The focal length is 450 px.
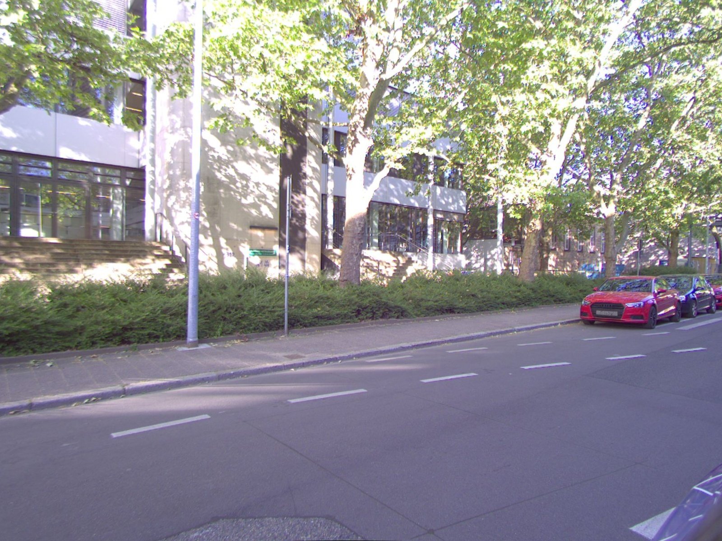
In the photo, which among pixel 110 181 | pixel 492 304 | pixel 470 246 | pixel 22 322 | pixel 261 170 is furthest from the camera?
pixel 470 246

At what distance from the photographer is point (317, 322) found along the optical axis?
10.1 metres

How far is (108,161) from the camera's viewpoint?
1845cm

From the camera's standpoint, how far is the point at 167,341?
780 centimetres

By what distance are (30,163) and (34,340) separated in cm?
1623

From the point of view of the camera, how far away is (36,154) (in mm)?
17020

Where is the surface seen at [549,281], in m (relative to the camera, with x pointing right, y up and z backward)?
(7.34, -0.41, -17.72)

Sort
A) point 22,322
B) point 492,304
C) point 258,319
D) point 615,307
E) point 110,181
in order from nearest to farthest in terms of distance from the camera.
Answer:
point 22,322
point 258,319
point 615,307
point 492,304
point 110,181

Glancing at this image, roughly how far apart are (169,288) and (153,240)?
7.76m

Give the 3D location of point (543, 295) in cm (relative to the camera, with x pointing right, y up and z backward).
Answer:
(675, -90, -1675)

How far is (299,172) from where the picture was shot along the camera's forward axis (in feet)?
62.6

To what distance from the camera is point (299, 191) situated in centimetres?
1908

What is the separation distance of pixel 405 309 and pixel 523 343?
11.3 ft

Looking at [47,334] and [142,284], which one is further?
[142,284]

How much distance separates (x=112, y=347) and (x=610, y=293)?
12.4 metres

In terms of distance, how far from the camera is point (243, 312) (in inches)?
358

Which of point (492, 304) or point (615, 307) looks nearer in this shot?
point (615, 307)

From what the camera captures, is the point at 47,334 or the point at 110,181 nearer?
the point at 47,334

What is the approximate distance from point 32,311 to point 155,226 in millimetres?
10698

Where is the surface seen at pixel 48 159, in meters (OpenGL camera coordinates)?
(-12.56, 4.28, -17.60)

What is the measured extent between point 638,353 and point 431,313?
5.29 metres

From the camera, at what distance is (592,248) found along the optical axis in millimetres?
56637

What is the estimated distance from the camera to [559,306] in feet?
54.8
